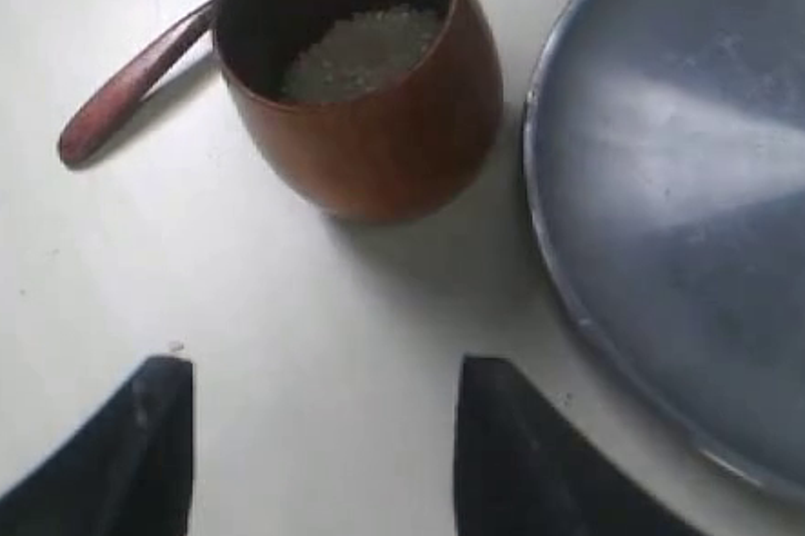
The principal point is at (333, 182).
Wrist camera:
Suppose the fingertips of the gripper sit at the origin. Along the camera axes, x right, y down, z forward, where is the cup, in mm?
[15, -38, 100]
